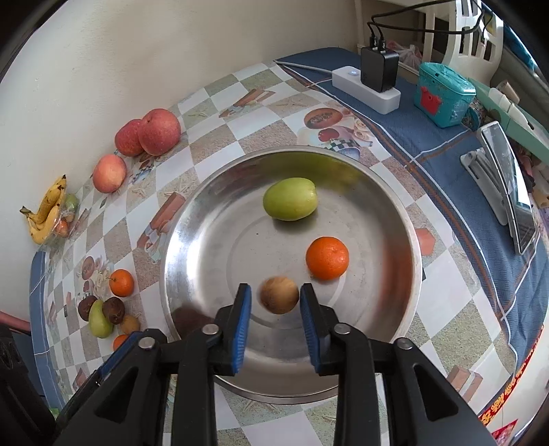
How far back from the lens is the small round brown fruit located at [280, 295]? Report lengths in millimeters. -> 115 millimeters from the camera.
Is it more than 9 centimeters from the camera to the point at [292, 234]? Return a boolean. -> True
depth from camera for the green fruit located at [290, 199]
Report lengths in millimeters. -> It's roughly 178 millimeters from the lens.
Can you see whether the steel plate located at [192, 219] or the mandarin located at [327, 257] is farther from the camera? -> The steel plate is the more distant one.
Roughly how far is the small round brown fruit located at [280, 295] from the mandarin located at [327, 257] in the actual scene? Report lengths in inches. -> Straight line: 2.3 inches.
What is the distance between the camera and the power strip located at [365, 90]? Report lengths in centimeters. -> Roughly 22.9 centimeters.
